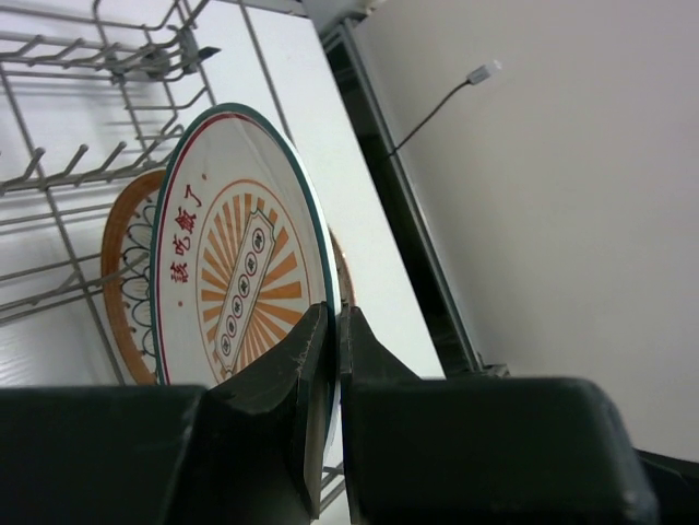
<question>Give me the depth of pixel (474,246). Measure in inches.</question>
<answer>I'd say 33.3 in.</answer>
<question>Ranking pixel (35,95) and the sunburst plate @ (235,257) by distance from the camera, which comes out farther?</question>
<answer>Pixel (35,95) is the more distant one.</answer>
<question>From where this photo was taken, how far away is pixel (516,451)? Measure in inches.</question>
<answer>Around 1.2 in.</answer>
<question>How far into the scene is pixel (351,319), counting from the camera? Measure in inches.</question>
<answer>About 4.9 in.</answer>
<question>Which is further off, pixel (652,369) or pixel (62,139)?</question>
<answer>Pixel (652,369), it's more distant.</answer>
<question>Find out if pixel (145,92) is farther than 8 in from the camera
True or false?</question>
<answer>true</answer>
